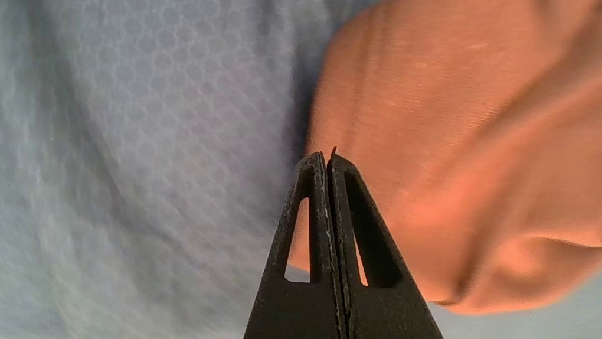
**Question:** How far is the garment near <491, 138> from me, looking through this camera?
**Answer:** 19.7 centimetres.

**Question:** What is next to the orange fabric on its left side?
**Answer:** A grey fabric with a honeycomb-like pattern is to the left of the orange fabric.

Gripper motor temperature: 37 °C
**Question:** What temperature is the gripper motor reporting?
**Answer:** The gripper motor is reporting 37 °C.

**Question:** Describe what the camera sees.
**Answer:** A black gripper reaches in from the bottom of the view, with its two fingertips together. Behind it are a grey textured fabric on the left and a wrinkled orange fabric on the right. The view is close up and somewhat blurry.

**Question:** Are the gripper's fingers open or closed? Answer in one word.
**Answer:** Closed

**Question:** is the camera less than 30 centimetres away from the surface at <44, 185>
**Answer:** Yes.

